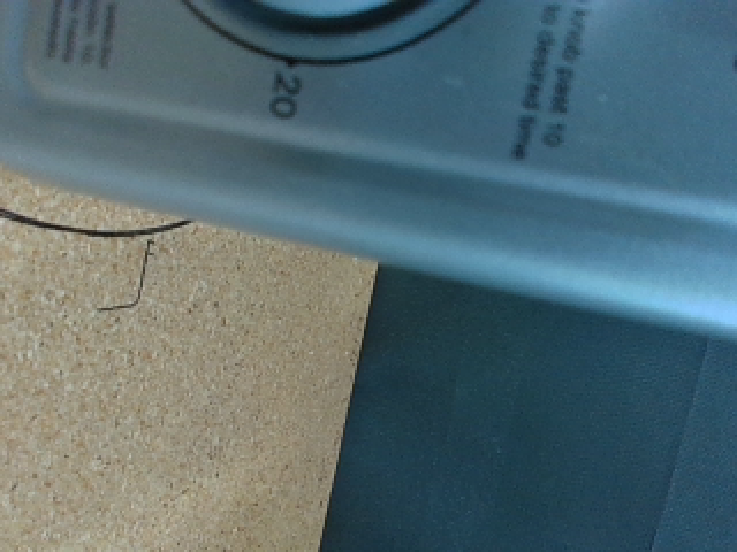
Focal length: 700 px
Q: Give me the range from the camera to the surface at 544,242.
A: 6.4 centimeters
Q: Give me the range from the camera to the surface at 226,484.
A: 32.5 centimeters
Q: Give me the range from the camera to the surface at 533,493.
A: 41.5 centimeters
